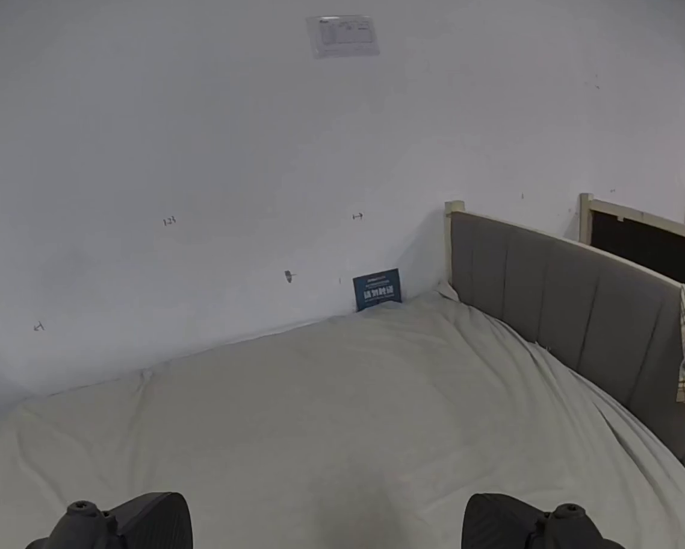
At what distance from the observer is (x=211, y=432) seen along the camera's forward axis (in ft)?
2.232

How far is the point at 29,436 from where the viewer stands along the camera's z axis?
0.681 meters

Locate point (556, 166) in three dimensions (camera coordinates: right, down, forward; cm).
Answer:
(96.3, -53.8, 134.8)

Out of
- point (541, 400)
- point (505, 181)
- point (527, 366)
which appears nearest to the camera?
point (541, 400)

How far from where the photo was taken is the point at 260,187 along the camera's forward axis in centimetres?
107.3

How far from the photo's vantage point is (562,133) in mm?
1314

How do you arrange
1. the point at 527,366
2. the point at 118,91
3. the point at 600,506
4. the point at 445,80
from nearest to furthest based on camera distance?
the point at 600,506
the point at 527,366
the point at 118,91
the point at 445,80

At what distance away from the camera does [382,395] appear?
0.738 m

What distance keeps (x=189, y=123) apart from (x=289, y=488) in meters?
1.041

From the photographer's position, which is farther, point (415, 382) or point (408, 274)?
point (408, 274)

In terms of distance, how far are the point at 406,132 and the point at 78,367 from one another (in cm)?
148.2

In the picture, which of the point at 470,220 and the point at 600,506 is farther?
the point at 470,220

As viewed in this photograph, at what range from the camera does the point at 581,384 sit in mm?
598

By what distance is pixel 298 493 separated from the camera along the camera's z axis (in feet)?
1.664

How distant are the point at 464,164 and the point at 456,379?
0.852 m

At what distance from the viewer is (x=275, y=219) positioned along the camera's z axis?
3.650 feet

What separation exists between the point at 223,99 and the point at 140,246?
1.769 feet

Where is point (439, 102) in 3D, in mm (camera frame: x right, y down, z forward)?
(352, -643, 1150)

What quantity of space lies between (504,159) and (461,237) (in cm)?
46.9

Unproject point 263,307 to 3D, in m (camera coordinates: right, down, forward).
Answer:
(-0.274, 0.111, 1.171)

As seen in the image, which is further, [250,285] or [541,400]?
[250,285]

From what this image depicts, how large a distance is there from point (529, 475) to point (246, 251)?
100.2cm

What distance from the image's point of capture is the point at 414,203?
122.4 cm
